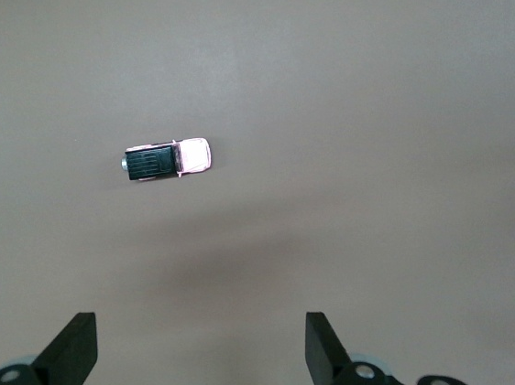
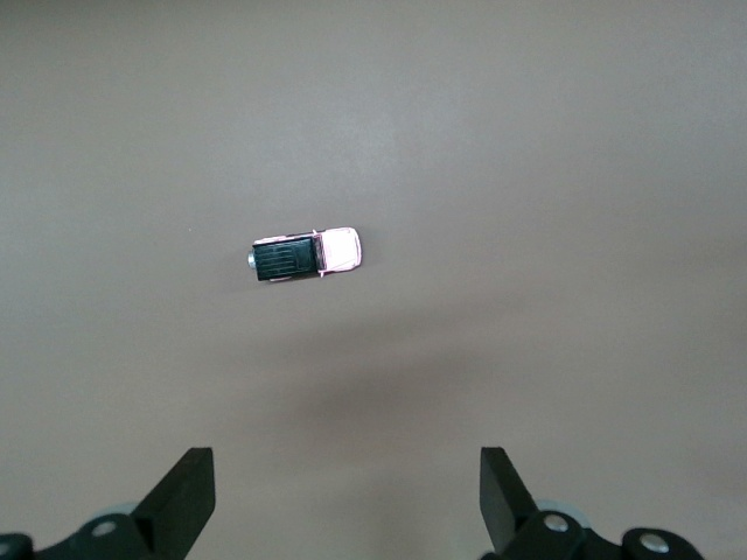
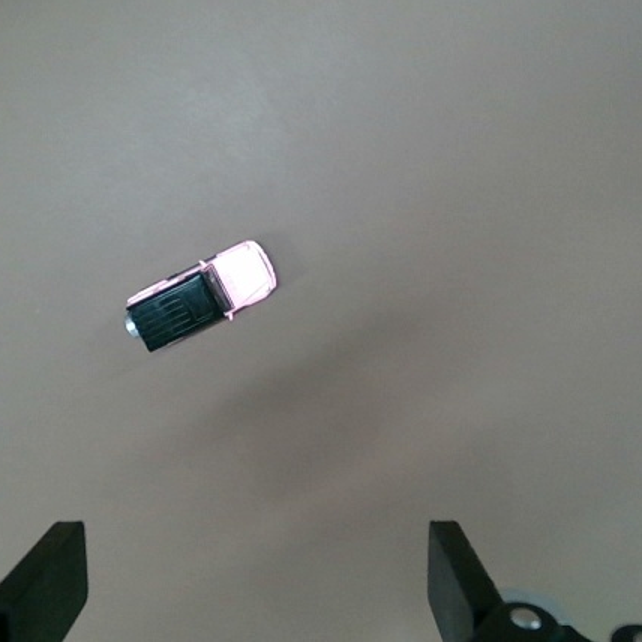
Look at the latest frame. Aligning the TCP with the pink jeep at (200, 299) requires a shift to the left.
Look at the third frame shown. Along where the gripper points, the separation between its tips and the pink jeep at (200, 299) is 32 cm.
